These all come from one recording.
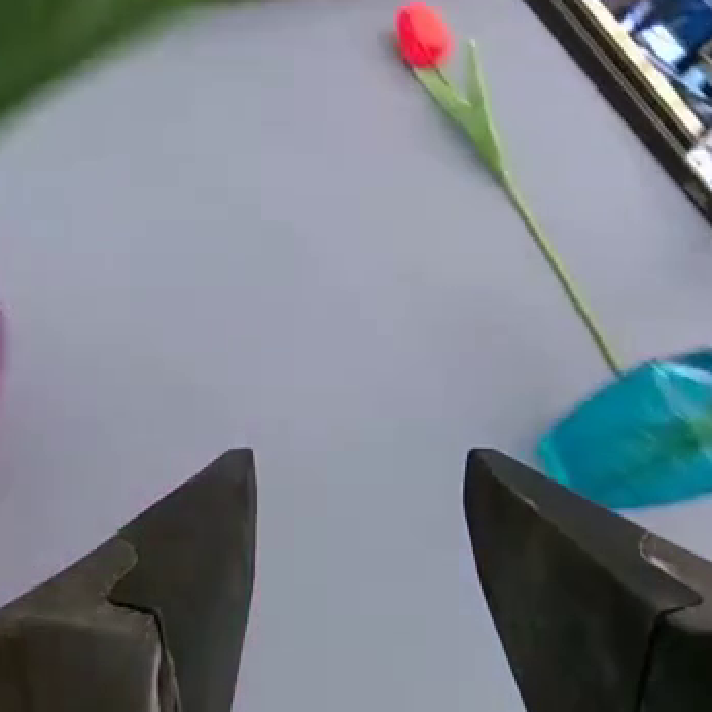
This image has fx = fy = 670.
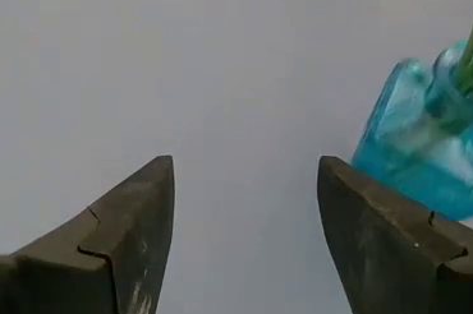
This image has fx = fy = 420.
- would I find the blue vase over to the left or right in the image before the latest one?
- right
